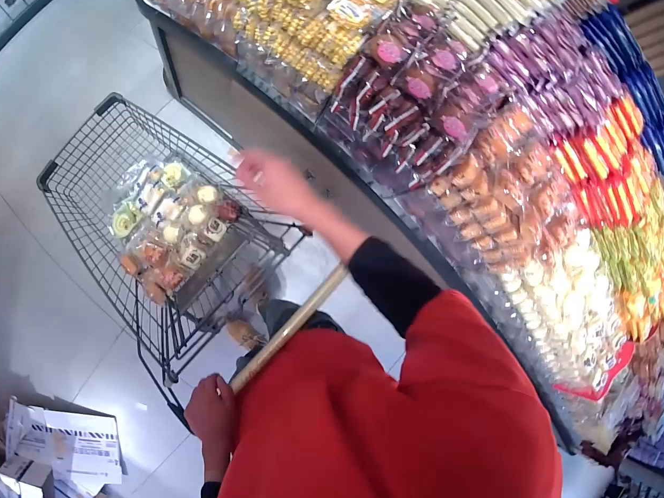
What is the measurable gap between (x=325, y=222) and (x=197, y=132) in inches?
51.11

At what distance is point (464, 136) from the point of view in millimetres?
551

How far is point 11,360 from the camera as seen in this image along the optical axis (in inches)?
44.84

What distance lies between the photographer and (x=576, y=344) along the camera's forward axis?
75.0cm

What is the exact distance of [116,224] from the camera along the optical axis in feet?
2.961

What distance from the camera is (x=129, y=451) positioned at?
1.254 m

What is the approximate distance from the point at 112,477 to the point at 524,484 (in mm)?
1965

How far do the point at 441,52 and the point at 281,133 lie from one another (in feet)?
2.088

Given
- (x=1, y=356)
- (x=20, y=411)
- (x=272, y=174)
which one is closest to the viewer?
(x=272, y=174)

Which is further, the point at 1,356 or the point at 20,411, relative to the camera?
the point at 1,356

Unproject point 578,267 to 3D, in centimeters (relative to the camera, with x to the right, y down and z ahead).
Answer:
(65.0, 3.0, 67.5)

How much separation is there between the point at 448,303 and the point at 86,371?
1.737 metres

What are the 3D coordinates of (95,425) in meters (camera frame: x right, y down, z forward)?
(-1.222, 0.936, 1.212)

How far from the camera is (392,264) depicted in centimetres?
47.9

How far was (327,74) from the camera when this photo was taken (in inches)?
25.02

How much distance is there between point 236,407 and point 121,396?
1257 millimetres

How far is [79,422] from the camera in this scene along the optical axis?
45.33 inches

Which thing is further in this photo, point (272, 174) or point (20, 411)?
point (20, 411)

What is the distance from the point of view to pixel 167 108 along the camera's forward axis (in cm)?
142.5

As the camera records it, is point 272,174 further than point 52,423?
No

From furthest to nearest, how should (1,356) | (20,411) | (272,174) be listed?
(1,356), (20,411), (272,174)

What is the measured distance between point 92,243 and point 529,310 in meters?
1.260

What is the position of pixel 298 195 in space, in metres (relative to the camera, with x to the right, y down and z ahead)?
(-0.049, -0.079, 0.481)
